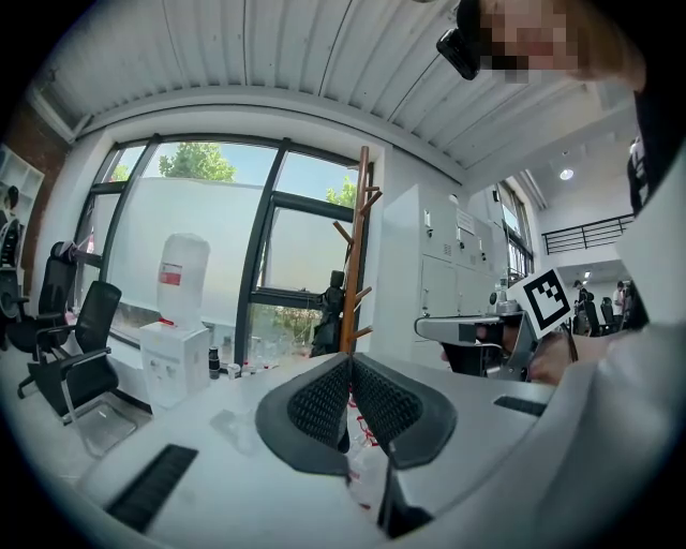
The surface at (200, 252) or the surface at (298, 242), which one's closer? the surface at (200, 252)
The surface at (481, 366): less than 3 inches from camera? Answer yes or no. no
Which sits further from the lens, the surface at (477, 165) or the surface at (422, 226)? the surface at (477, 165)
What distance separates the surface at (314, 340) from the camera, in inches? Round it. approx. 17 inches
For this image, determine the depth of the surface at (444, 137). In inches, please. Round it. approx. 51 inches
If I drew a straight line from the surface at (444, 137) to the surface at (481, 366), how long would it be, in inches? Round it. approx. 86 inches
